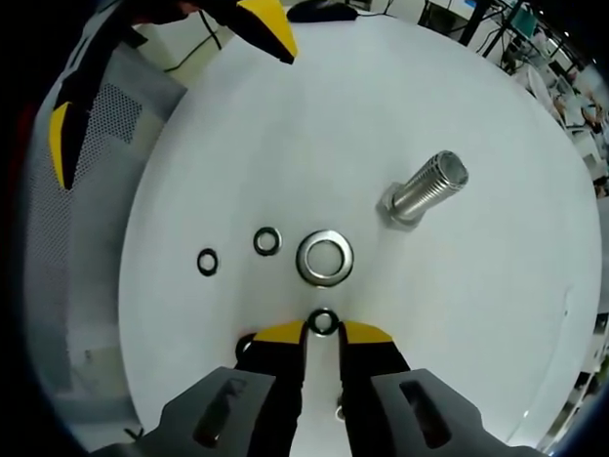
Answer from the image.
### How far away from the viewer does the small washer located at <325, 321> sit? Answer in cm.
~12.2cm

### Quick one: depth of the spot at <343, 252>? Answer in cm.
~12.9cm

### which one is more distant the spot at <347, 103> or the spot at <405, 254>
the spot at <347, 103>

